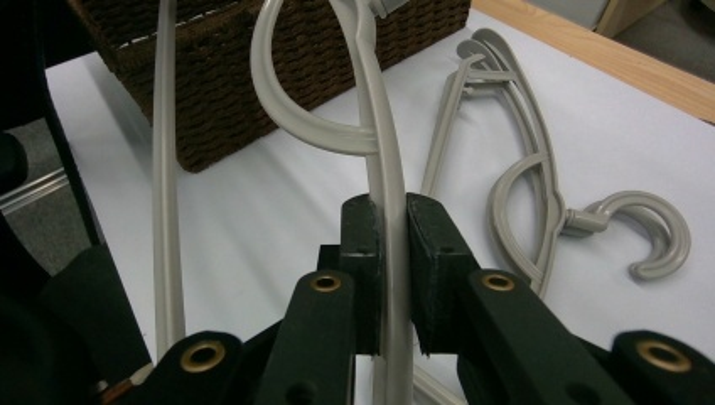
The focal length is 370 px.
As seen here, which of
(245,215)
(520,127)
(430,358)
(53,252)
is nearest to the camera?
(430,358)

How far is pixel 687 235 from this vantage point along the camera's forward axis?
261mm

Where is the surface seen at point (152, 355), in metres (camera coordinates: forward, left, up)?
(0.254, 0.142, -0.107)

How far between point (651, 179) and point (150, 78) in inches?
16.05

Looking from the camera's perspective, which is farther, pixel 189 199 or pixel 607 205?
pixel 189 199

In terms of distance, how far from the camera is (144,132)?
38.4 centimetres

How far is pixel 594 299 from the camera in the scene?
10.00 inches

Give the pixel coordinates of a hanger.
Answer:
(383, 169)

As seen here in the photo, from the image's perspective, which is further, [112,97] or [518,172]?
[112,97]

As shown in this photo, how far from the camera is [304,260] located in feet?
0.94

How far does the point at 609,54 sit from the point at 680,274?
298 mm

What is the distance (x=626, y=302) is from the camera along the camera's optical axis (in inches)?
9.89

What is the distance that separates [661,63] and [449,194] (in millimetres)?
334

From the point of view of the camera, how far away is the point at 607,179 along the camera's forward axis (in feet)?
1.02

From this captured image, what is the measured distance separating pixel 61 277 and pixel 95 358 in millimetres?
115

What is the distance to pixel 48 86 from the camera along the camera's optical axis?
0.44 metres

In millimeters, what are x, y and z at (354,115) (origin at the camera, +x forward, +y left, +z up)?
(377, 2, 89)

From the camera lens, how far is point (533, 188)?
309mm
